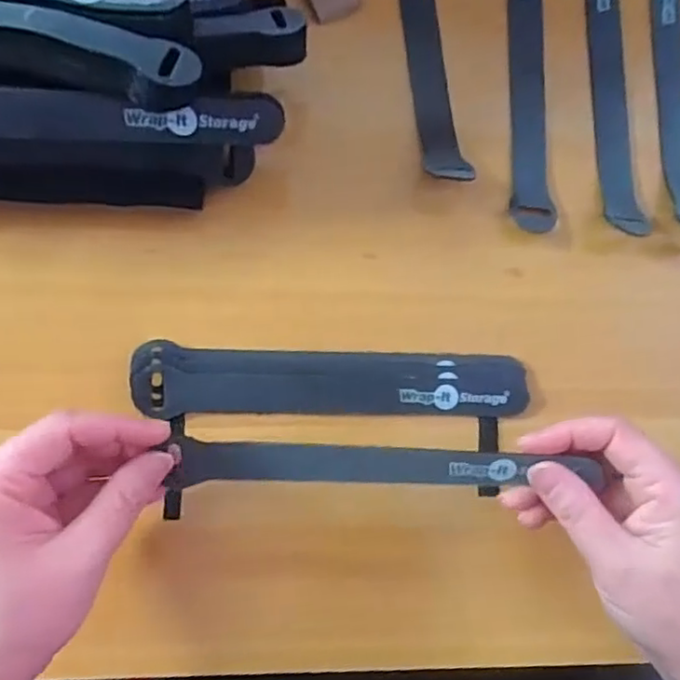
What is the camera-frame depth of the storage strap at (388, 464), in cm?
29.0
